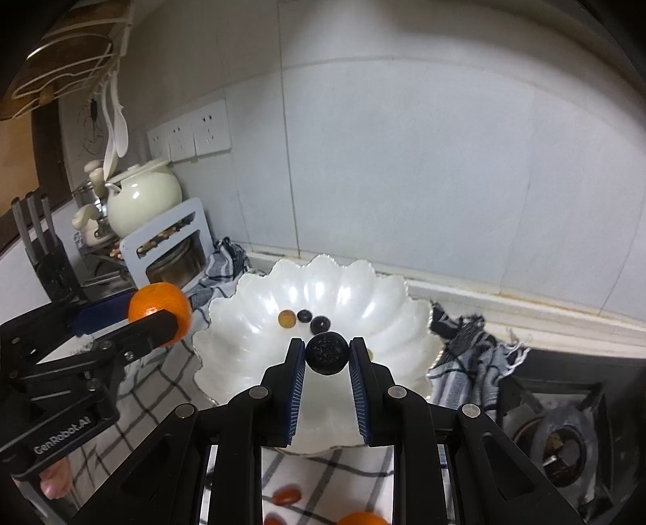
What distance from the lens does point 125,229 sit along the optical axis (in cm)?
32.2

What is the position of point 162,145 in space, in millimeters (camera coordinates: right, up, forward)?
(-347, 278, 385)

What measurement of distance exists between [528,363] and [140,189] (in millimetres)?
655

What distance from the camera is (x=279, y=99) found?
27.9 cm

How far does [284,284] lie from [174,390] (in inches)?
8.96

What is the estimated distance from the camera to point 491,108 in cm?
19.3

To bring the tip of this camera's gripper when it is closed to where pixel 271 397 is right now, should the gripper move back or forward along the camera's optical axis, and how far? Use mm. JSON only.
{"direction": "back", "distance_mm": 54}

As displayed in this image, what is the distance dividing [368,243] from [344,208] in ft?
0.211

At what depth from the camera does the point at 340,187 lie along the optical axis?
333 millimetres

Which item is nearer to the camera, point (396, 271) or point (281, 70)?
point (281, 70)

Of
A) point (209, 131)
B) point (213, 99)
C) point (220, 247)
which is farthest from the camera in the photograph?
point (220, 247)

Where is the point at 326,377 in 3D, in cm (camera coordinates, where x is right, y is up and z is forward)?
(-0.1, -12.1, 28.4)

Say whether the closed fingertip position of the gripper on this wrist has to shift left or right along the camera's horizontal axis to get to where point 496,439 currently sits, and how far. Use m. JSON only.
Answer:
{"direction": "right", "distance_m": 0.049}

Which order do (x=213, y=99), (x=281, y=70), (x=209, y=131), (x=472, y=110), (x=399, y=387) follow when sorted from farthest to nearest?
(x=209, y=131), (x=213, y=99), (x=281, y=70), (x=472, y=110), (x=399, y=387)

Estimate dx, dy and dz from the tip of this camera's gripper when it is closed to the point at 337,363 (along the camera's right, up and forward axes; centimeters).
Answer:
(0.4, -0.5, -1.4)

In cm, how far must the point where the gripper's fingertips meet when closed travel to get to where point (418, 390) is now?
14.0

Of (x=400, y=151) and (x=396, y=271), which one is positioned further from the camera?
(x=396, y=271)

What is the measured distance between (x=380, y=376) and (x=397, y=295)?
0.253 m

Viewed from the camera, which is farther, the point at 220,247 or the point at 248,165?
the point at 220,247

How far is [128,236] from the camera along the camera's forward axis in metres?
0.278

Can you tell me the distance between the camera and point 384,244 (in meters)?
0.359

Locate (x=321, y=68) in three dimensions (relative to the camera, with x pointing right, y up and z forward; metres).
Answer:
(-0.007, 0.269, 0.236)

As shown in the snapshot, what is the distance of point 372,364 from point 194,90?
489 mm

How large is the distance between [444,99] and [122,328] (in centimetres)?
35.5

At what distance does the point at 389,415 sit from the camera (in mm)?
71

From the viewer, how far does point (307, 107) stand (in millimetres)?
277

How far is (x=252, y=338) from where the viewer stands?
1.068 ft
